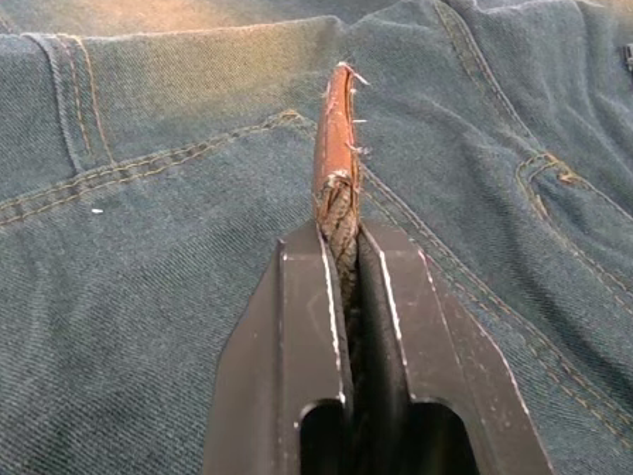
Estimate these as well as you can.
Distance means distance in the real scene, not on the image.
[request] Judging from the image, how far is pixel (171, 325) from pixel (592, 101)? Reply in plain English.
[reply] About 23.2 cm.
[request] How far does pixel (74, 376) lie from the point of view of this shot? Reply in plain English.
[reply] Depth: 14.8 cm.
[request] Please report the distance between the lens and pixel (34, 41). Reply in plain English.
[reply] Close to 21.1 cm.
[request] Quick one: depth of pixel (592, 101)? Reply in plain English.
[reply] 27.7 cm, roughly.
